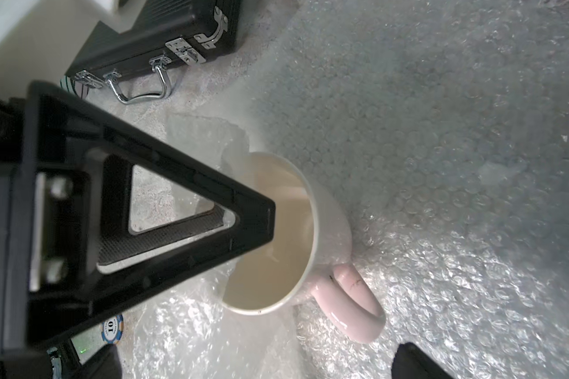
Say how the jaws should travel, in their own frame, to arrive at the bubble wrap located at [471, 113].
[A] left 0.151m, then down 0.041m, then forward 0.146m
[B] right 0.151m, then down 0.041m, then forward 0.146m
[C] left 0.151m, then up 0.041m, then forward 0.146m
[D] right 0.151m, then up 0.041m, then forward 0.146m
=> [D] right 0.151m, then up 0.041m, then forward 0.146m
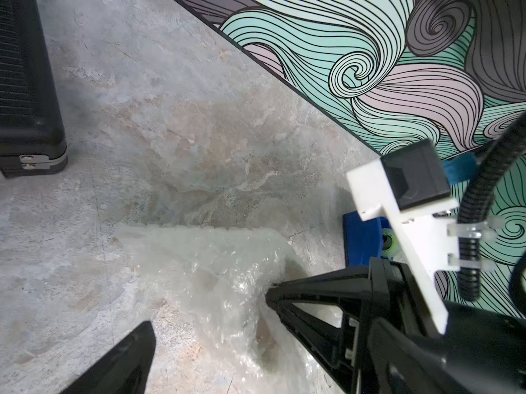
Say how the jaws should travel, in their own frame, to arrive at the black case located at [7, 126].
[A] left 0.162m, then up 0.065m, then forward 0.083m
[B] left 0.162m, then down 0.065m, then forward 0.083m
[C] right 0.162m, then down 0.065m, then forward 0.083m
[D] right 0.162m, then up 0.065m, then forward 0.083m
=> [A] left 0.162m, then up 0.065m, then forward 0.083m
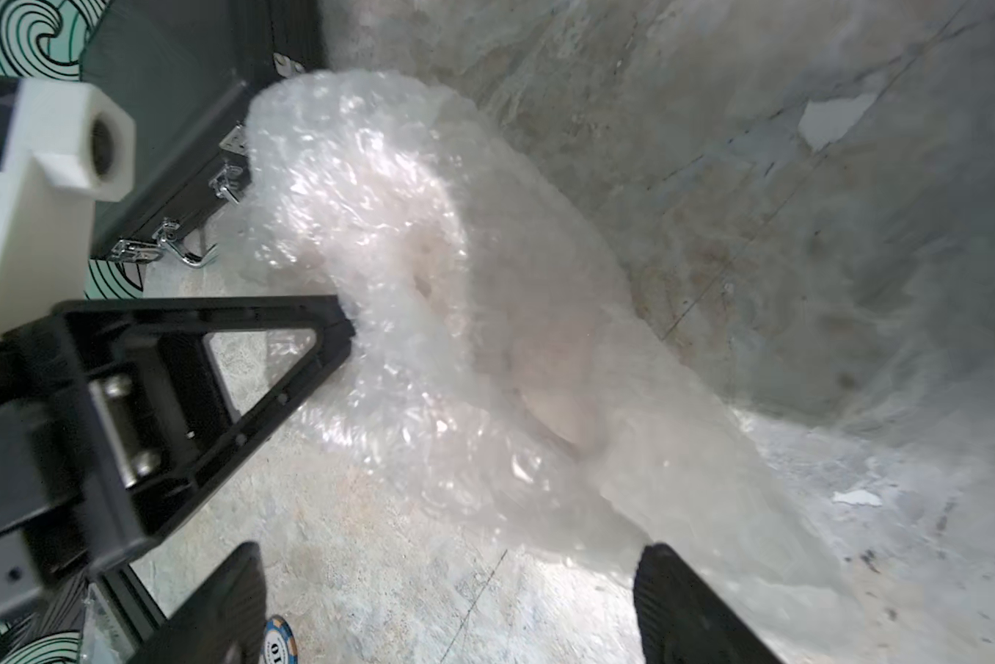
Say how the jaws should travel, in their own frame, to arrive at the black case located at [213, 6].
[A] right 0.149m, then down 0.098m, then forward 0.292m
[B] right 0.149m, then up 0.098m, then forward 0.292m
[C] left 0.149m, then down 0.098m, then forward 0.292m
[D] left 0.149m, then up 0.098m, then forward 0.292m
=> [D] left 0.149m, then up 0.098m, then forward 0.292m
